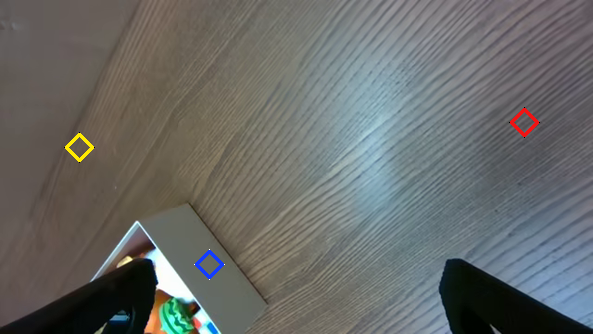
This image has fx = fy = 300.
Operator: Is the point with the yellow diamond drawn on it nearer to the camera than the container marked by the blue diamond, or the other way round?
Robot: the container marked by the blue diamond
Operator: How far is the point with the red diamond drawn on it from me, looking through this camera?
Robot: 28.2cm
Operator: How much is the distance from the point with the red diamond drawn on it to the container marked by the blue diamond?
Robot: 39.3cm
